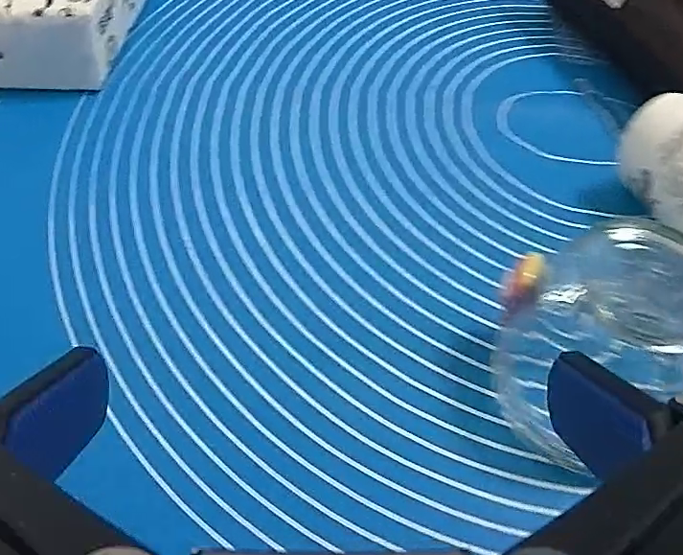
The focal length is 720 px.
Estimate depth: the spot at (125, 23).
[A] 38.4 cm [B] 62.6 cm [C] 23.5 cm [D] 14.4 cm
[A]
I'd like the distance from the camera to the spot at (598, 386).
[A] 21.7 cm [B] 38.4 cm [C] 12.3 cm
[C]
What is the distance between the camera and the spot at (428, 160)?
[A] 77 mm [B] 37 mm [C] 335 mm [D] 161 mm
[C]
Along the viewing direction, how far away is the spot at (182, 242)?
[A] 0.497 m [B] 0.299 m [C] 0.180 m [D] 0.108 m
[B]
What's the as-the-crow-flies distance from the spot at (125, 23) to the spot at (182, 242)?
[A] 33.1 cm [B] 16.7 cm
[B]
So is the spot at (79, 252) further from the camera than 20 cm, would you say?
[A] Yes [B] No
[A]
